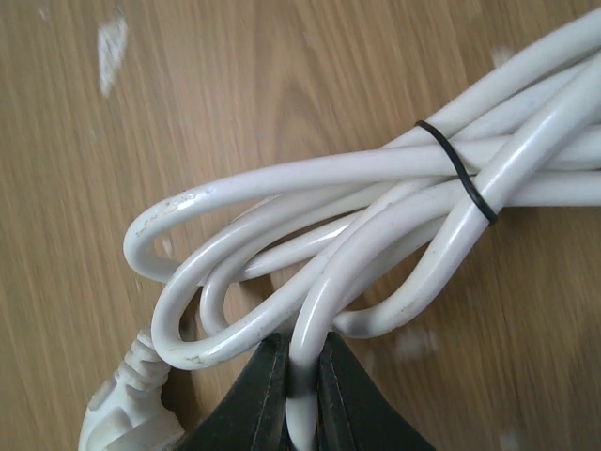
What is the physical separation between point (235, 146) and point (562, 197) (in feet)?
0.30

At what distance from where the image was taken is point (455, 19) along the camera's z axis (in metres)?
0.10

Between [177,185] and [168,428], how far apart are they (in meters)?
0.08

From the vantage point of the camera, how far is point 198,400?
133 millimetres

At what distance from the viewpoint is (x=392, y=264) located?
9.4 cm

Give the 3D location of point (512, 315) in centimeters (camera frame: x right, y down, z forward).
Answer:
(5.7, 2.4, 9.9)

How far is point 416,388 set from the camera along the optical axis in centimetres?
10.8

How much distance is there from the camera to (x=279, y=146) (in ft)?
0.39

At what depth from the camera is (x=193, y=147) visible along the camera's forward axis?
0.423ft

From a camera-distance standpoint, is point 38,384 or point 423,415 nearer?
point 423,415

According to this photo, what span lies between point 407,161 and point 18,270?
17.3 centimetres

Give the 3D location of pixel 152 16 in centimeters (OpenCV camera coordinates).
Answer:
(-5.4, -7.7, 13.2)

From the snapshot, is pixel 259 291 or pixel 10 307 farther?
pixel 10 307

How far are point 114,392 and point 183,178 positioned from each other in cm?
7.6

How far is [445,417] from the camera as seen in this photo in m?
0.10

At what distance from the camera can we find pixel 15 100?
0.516ft

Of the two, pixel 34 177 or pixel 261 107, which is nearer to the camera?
pixel 261 107

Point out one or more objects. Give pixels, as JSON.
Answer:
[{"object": "cable", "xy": [376, 244]}, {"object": "black band", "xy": [461, 173]}]
